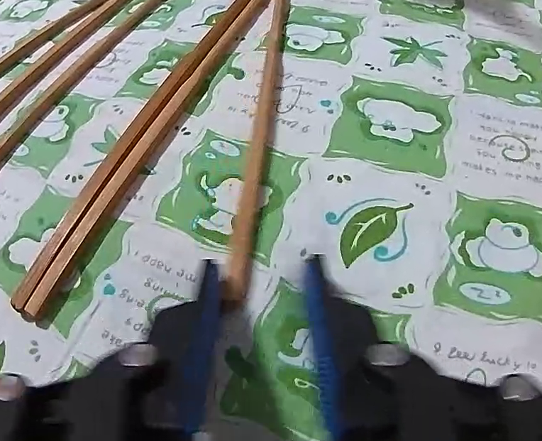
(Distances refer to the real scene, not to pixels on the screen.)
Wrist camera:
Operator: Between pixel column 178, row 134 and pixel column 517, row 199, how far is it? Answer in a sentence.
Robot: The direct distance between pixel column 517, row 199 and pixel column 178, row 134 works out to 12.8 centimeters.
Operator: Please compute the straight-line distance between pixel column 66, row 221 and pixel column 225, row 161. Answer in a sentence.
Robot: Pixel column 225, row 161 lies at a distance from pixel column 66, row 221 of about 6.1 centimeters.
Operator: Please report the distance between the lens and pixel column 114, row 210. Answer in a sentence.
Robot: The camera is separated from pixel column 114, row 210 by 14.6 centimeters.
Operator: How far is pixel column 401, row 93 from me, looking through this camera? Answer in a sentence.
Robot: Seen from the camera, pixel column 401, row 93 lies at a depth of 16.7 centimeters.
